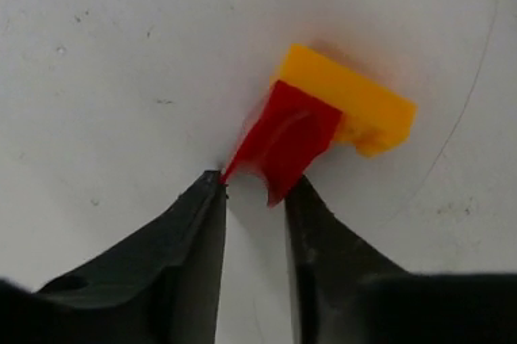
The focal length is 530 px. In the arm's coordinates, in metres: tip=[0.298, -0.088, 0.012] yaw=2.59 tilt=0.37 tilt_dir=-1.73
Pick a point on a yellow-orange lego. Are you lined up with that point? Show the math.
Yellow-orange lego: pixel (375, 125)
Spot straight below the gripper: (253, 181)
Error right in the picture ~ 0.031 m
Error up in the picture ~ 0.027 m
Picture right, in the arm's axes = (cos(yaw), sin(yaw)) = (cos(2.59), sin(2.59)) = (-0.852, 0.524)
Picture up, in the arm's axes = (-sin(yaw), cos(yaw)) = (-0.524, -0.852)
Move = error right * picture right + error up * picture up = 0.031 * (-0.852, 0.524) + 0.027 * (-0.524, -0.852) = (-0.041, -0.007) m
Goal = tip + move = (0.298, -0.088) + (-0.041, -0.007) = (0.257, -0.095) m
Length of the move = sqrt((-0.041)**2 + (-0.007)**2) = 0.042 m
Lined up (within 0.02 m)? 0.042 >= 0.02, so no
